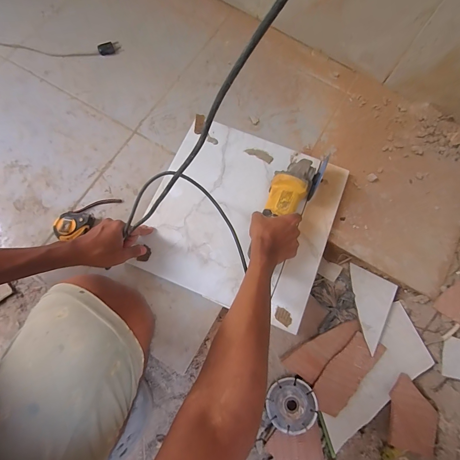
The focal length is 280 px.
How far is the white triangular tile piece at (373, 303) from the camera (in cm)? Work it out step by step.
Endpoints: (354, 263), (373, 355)
True size ≈ 20.8 cm
Apparent size = √((373 − 354)² + (355 − 263)²) = 94 px
Distance from the camera = focal length × true size / apparent size = 280 × 20.8 / 94 = 62.0 cm
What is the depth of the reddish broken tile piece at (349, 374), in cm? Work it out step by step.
Endpoints: (380, 344), (328, 414)
True size ≈ 17.8 cm
Apparent size = √((380 − 328)² + (414 − 344)²) = 87 px
Distance from the camera = focal length × true size / apparent size = 280 × 17.8 / 87 = 57.3 cm
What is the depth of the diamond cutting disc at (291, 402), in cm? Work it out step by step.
Endpoints: (291, 376), (291, 435)
True size ≈ 11.7 cm
Apparent size = 435 − 376 = 59 px
Distance from the camera = focal length × true size / apparent size = 280 × 11.7 / 59 = 55.5 cm
